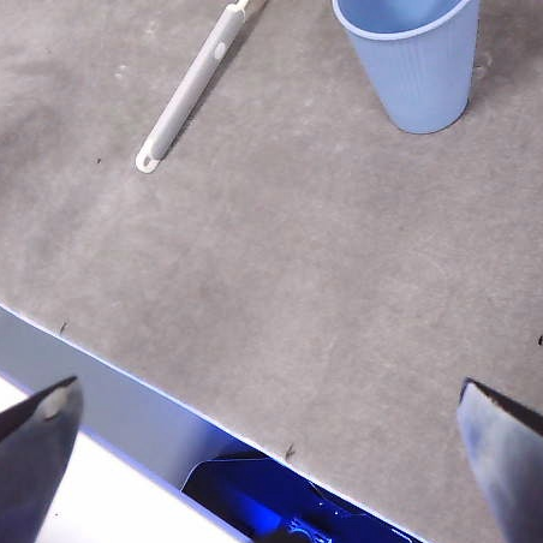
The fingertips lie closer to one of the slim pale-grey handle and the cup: the cup.
